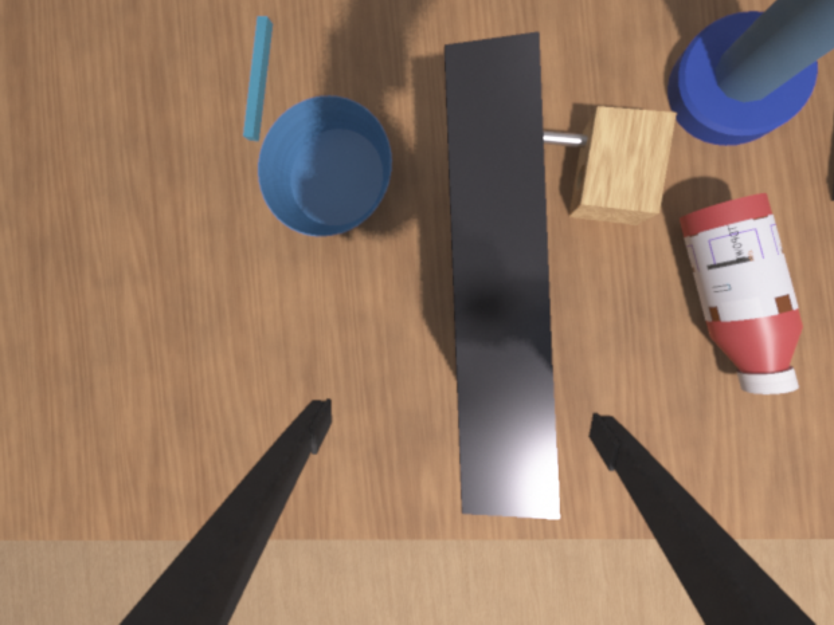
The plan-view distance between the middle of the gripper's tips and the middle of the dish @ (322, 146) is 7.7 inches.
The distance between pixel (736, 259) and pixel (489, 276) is 7.6 inches.
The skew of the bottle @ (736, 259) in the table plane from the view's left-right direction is 77°.
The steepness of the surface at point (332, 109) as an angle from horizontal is 63°.
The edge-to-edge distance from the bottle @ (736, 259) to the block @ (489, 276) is 4.6 inches.
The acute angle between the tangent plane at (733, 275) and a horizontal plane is 37°.
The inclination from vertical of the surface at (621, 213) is 2°.
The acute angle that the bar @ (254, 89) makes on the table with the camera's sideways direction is 83°.
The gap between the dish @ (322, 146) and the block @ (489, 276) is 2.2 inches.
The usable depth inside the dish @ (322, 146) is 1.0 inches.
